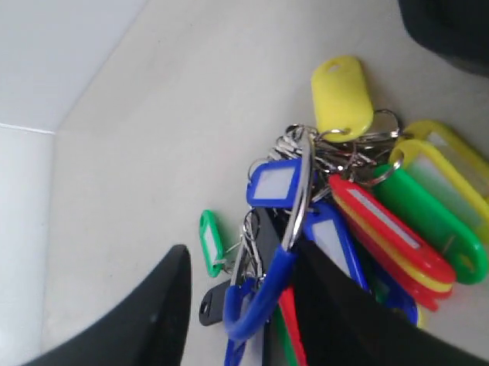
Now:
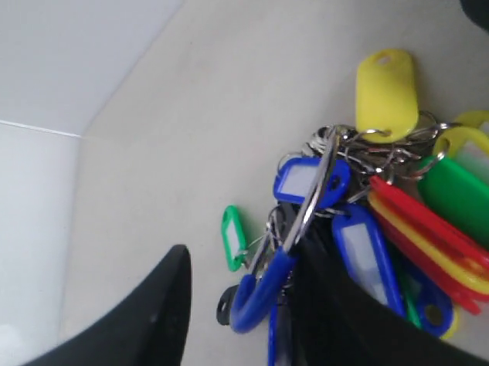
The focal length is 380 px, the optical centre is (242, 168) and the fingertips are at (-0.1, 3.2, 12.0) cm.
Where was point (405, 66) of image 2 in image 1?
[355, 72]
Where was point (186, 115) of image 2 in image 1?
[157, 115]
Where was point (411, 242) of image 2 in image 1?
[373, 240]
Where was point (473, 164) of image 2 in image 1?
[425, 177]
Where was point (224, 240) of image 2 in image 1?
[202, 245]
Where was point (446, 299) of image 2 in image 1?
[407, 298]
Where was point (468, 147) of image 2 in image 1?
[421, 158]
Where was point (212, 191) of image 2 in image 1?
[187, 194]
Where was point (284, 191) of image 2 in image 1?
[257, 197]
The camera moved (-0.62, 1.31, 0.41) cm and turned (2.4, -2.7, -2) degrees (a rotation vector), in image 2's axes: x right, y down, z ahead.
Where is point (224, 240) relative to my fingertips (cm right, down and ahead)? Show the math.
Match in image 1: (202, 245)
Lens distortion: small
Corrected for the turn = (202, 245) rotated by (-2.4, 2.7, 2) degrees = (217, 260)
Shift in y = 260 − 240 = 20 px
Pixels from centre = 260 − 168 = 92 px
Depth = (focal length × move down − pixels from centre × move ahead) ÷ shift = (380 × 1.31 − 92 × 0.41) ÷ 20 = (497.8 − 37.72) ÷ 20 = 460.08 ÷ 20 = 23.0 cm
Right of the camera = (x − centre x) × depth ÷ focal length = (224 − 242) × 23.0 ÷ 380 = -1.1 cm
Down from the camera = (y − centre y) × depth ÷ focal length = (240 − 168) × 23.0 ÷ 380 = 4.4 cm
From the fingertips = (right, down, depth) − fingertips = (-1.1, 4.4, 23.0) − (-0.1, 3.2, 12.0) = (-1.0, 1.2, 11.0) cm
Between the fingers? no
